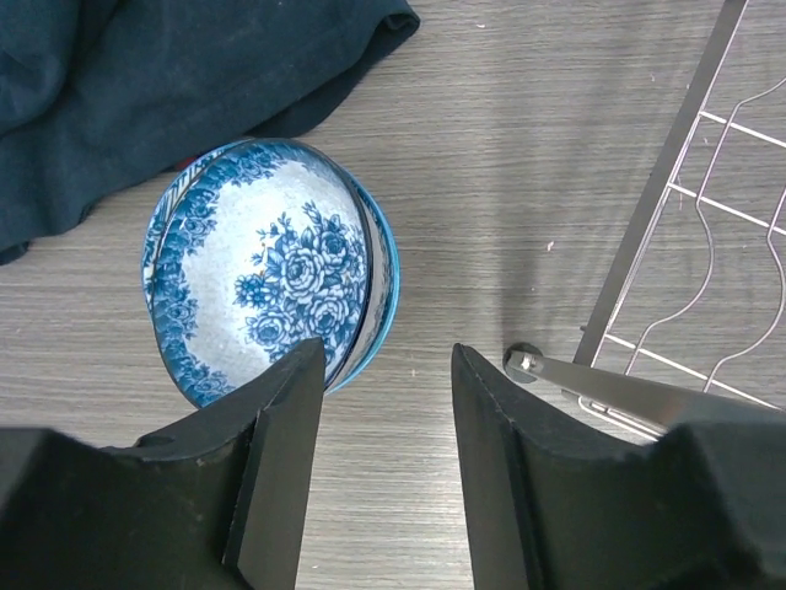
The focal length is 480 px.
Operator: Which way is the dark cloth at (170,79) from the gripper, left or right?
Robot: left
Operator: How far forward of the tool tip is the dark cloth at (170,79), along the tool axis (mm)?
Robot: 188 millimeters
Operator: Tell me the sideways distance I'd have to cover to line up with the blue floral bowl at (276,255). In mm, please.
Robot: left by 55 millimeters
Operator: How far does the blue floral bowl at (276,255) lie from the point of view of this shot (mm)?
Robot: 234 millimeters
